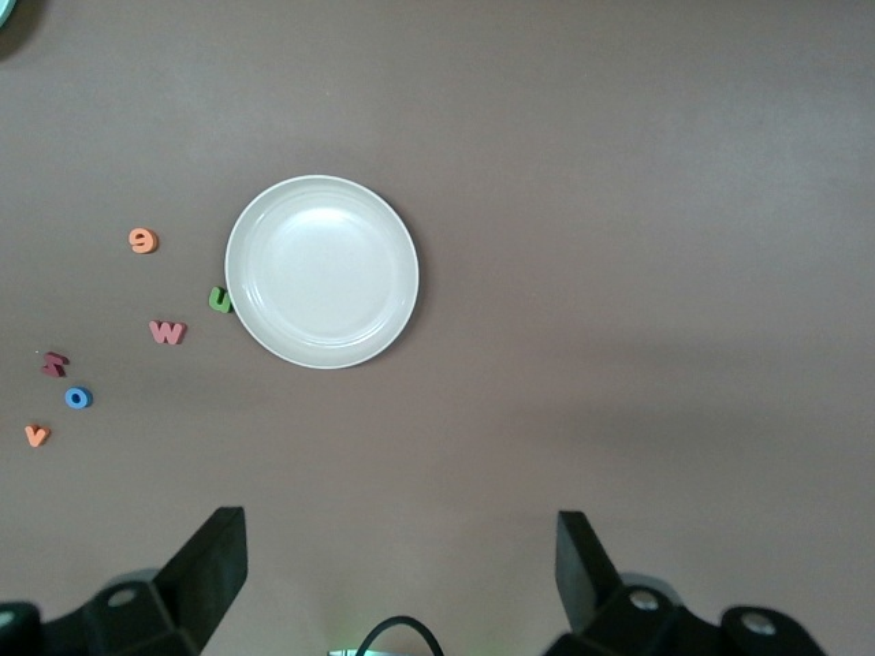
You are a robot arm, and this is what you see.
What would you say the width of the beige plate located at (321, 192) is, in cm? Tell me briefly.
For the beige plate located at (321, 192), the width is 19.9 cm.
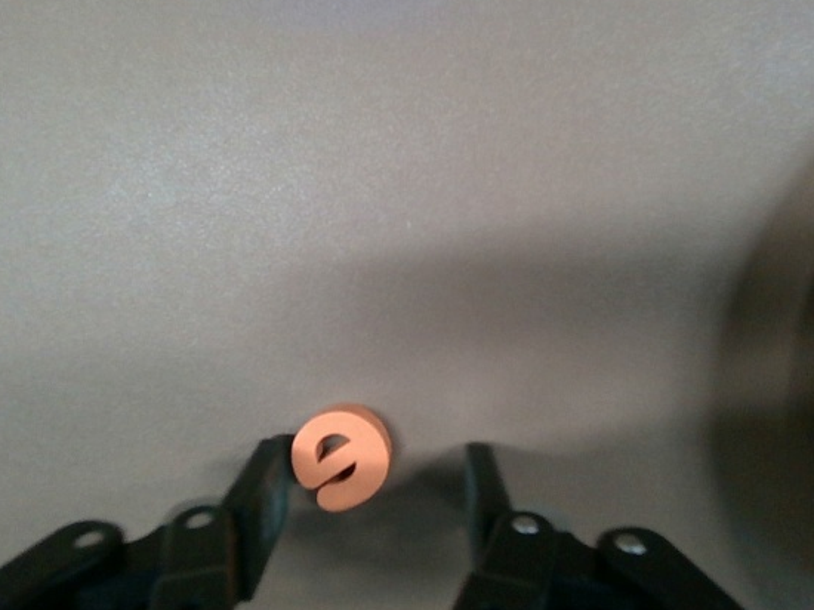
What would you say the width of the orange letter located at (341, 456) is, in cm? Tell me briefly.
For the orange letter located at (341, 456), the width is 2.7 cm.
